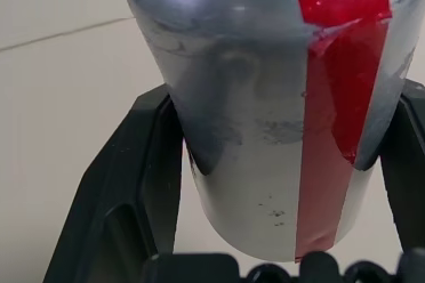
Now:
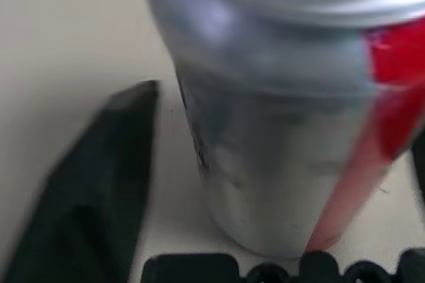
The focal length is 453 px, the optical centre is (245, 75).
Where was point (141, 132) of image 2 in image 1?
on the gripper
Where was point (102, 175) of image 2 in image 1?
on the gripper
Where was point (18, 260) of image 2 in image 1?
on the gripper
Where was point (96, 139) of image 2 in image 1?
on the gripper
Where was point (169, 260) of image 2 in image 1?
on the gripper
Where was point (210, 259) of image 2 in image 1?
on the gripper
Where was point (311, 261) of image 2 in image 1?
on the gripper
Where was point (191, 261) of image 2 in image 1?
on the gripper
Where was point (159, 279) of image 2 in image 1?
on the gripper
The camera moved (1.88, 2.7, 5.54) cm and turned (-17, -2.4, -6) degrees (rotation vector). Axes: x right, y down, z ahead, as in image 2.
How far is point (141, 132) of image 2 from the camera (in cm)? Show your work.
In image 1: it moves with the camera, so can't triangulate
Depth by eye ≈ 10.6 cm
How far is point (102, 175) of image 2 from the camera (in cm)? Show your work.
In image 1: it moves with the camera, so can't triangulate
Depth by eye ≈ 8.5 cm
